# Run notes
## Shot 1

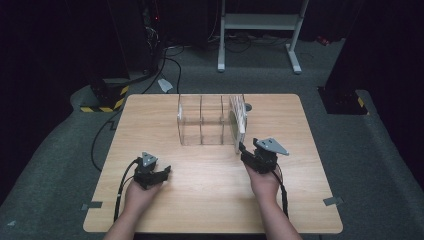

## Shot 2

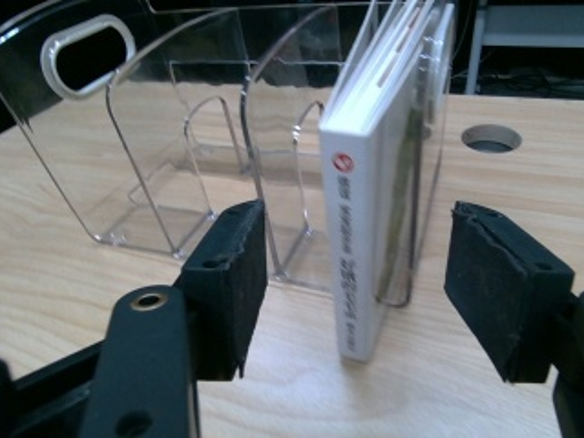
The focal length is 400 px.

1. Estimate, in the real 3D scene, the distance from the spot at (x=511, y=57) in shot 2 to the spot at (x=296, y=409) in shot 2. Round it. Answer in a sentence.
Measured point to point, the spot at (x=511, y=57) in shot 2 and the spot at (x=296, y=409) in shot 2 are 214 cm apart.
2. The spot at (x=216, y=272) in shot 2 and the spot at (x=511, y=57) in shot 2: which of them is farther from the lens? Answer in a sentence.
Depth comparison of the spot at (x=216, y=272) in shot 2 and the spot at (x=511, y=57) in shot 2: the farther is the spot at (x=511, y=57) in shot 2.
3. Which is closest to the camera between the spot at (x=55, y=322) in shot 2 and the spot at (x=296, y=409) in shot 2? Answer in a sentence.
Comparing the spot at (x=55, y=322) in shot 2 and the spot at (x=296, y=409) in shot 2, the smaller distance from the camera belongs to the spot at (x=296, y=409) in shot 2.
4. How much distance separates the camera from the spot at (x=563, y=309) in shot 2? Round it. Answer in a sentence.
The distance between the lens and the spot at (x=563, y=309) in shot 2 is 7 cm.
